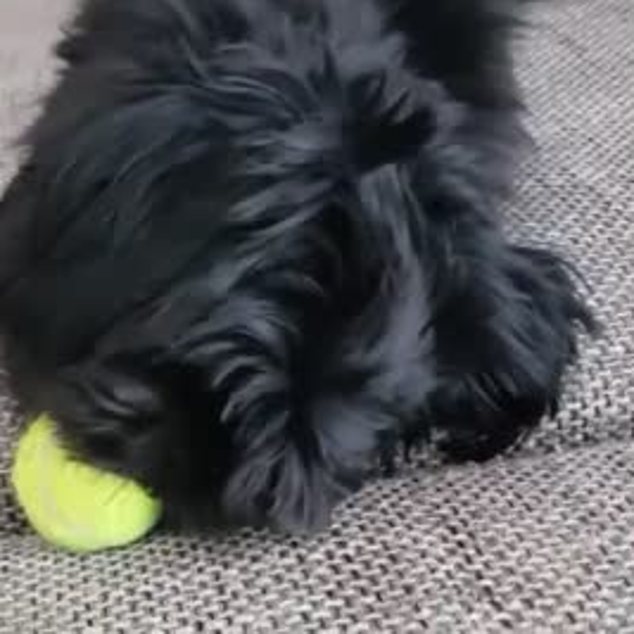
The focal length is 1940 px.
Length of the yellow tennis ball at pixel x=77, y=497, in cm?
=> Roughly 6.3 cm at its longest.
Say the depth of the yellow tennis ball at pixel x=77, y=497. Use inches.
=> Roughly 31.5 in from the viewpoint.
